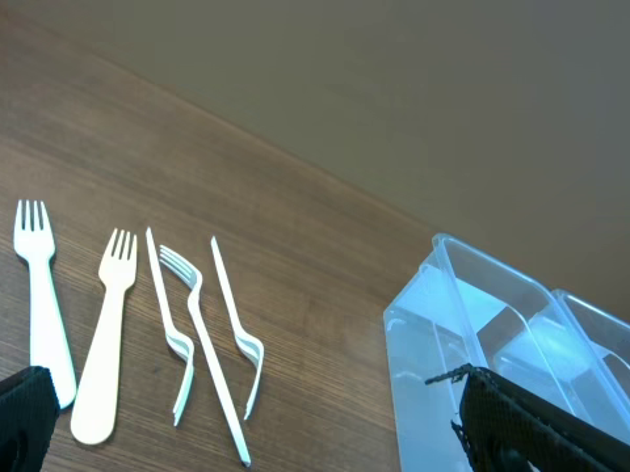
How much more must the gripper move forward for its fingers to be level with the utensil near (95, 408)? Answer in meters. Approx. 0.097 meters
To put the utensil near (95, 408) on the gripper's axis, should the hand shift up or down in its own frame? Down
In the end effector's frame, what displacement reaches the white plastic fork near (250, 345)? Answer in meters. Left: 0.008 meters / down: 0.137 meters / forward: 0.175 meters
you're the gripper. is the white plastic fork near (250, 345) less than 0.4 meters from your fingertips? Yes
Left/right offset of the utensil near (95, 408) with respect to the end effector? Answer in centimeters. Left: 9.1 centimeters
